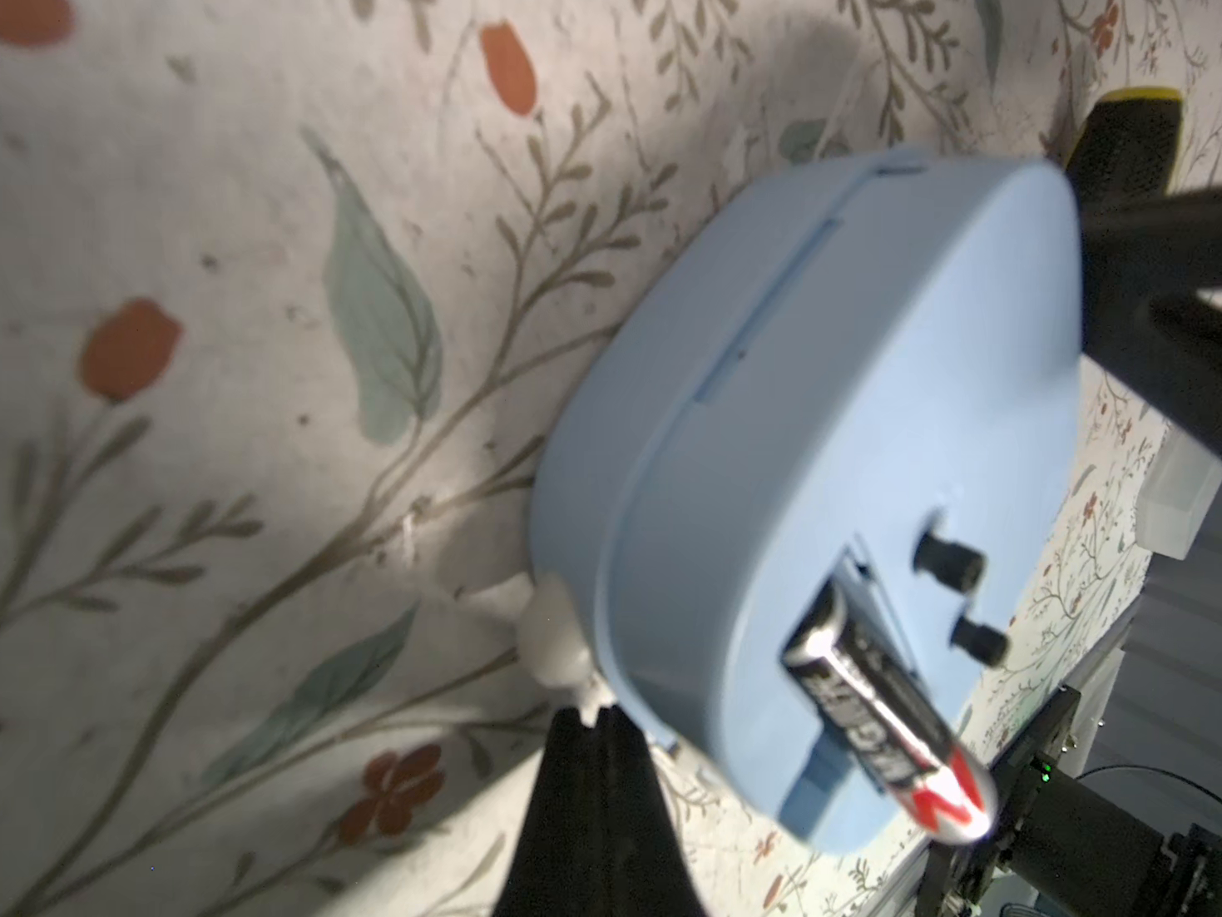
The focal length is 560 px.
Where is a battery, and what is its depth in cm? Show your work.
Position in the image: (863, 690)
Edges: (851, 752), (923, 695)
Apparent span = sqrt((923 - 851)^2 + (752 - 695)^2) = 92 px
Actual span ≈ 1.2 cm
Depth = focal length * actual span / apparent span = 560 * 1.2 / 92 = 7.3 cm
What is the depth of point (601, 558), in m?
0.070
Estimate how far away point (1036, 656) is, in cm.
31.0
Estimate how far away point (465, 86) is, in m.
0.062
